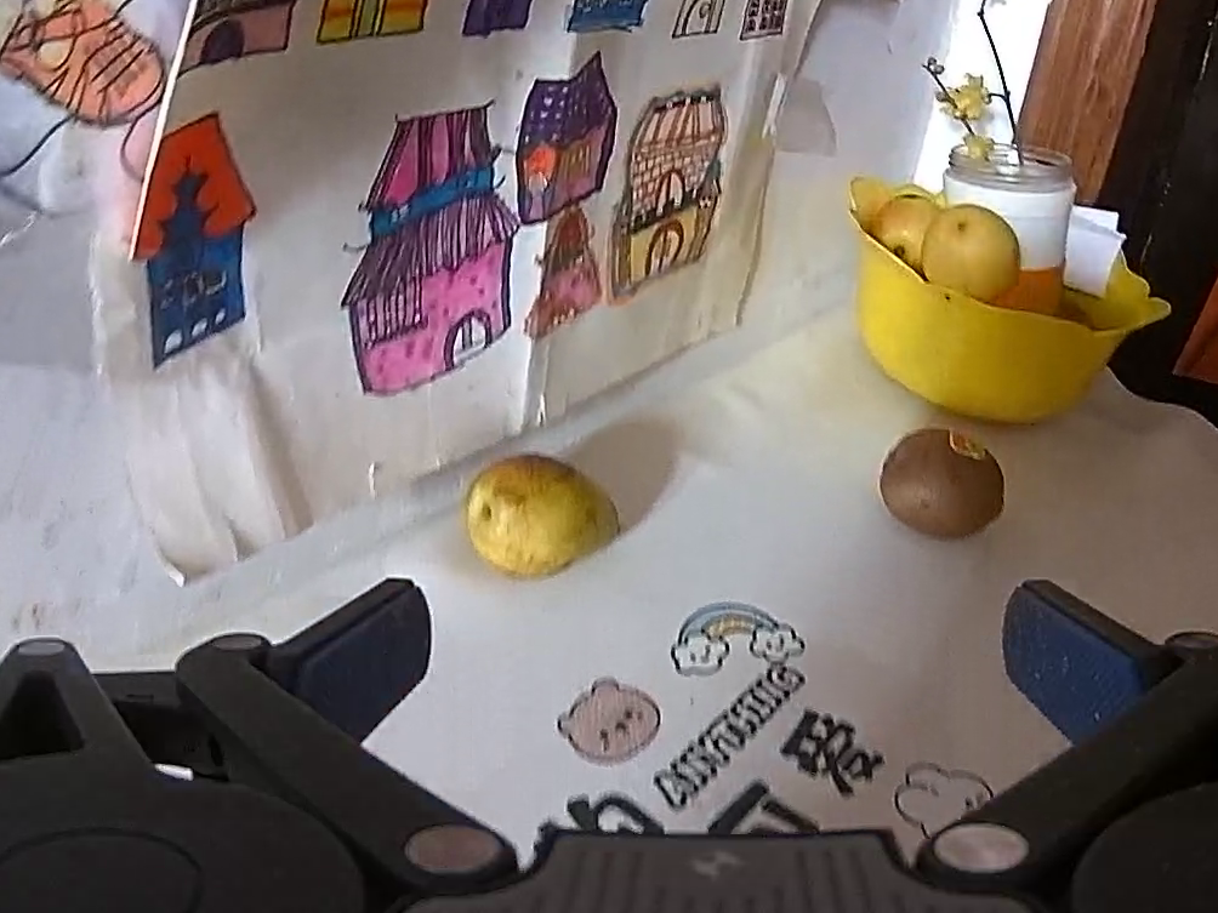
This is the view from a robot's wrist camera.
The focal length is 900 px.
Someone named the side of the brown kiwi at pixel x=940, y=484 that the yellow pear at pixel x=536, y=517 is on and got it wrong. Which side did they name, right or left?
right
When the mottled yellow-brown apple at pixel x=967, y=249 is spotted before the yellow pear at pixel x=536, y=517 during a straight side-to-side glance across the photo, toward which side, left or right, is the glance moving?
left
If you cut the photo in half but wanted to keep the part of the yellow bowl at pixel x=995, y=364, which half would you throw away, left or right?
left
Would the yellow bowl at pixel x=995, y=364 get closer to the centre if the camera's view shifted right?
yes
